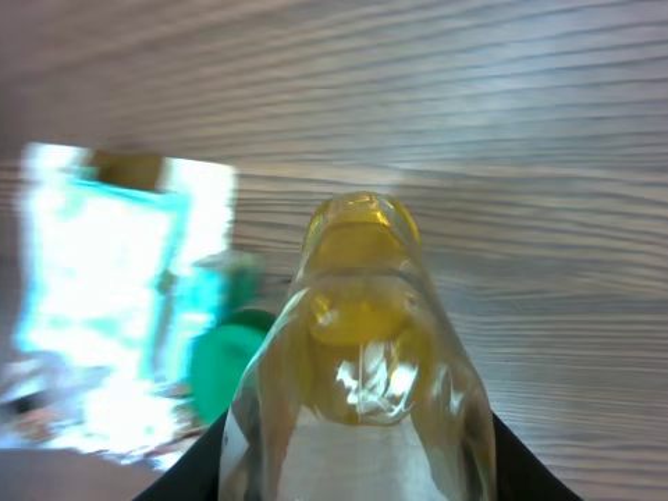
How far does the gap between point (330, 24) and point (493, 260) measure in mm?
169

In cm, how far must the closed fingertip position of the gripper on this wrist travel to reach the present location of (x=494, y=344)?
20.0

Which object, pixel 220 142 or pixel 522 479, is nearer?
pixel 522 479

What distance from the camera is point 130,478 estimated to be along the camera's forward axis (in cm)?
38.2

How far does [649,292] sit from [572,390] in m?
0.073

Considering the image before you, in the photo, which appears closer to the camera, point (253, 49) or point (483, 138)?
point (483, 138)

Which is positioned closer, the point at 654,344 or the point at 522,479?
the point at 522,479

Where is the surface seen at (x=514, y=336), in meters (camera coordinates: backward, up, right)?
(-0.267, -0.052, 0.110)

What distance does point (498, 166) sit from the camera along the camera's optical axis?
9.88 inches

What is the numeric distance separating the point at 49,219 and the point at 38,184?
41mm

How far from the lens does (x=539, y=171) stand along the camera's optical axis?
0.804 feet

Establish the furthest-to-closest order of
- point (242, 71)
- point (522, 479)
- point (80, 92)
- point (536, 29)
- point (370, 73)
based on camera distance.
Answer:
point (80, 92), point (242, 71), point (370, 73), point (536, 29), point (522, 479)

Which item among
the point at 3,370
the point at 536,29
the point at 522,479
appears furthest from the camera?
the point at 3,370

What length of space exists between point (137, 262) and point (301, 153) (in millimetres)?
124

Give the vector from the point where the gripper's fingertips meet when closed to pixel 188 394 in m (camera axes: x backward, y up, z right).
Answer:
(-0.146, -0.040, -0.083)

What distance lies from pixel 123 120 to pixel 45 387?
0.200 m

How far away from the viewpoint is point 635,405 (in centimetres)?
25.3

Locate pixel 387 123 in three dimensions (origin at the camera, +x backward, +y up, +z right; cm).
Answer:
(-26.5, 7.5, 3.2)

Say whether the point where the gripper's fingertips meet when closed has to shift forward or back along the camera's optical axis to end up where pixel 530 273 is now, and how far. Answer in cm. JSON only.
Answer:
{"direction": "forward", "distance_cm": 16.2}

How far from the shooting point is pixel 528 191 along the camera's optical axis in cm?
24.9

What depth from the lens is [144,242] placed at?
292mm

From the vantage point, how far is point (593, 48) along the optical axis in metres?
0.225

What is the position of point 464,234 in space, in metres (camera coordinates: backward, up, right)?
(-0.264, 0.010, 0.078)

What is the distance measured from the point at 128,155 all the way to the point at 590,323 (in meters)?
0.318

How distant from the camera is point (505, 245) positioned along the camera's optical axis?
0.258 metres

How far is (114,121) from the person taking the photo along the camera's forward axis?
0.320 meters

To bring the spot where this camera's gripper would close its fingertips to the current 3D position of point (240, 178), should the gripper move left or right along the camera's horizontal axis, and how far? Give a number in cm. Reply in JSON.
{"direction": "left", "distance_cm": 6.8}
